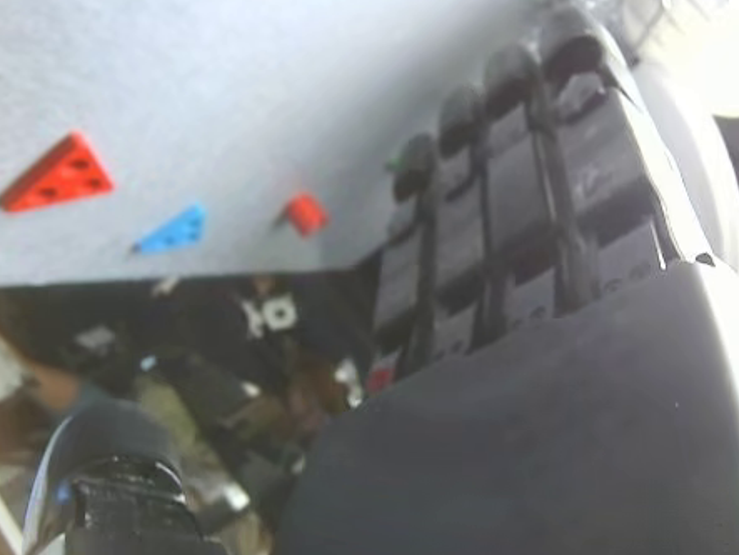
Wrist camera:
Measured from the camera, the spot at x=407, y=9 is 33.9 centimetres away.
The distance from the spot at x=347, y=64 to the spot at x=104, y=64 is 15.8 centimetres.
From the lens, the spot at x=226, y=62 is about 28.8 centimetres away.
Comparing the spot at x=214, y=49 and the spot at x=334, y=114, the more distant object is the spot at x=334, y=114.
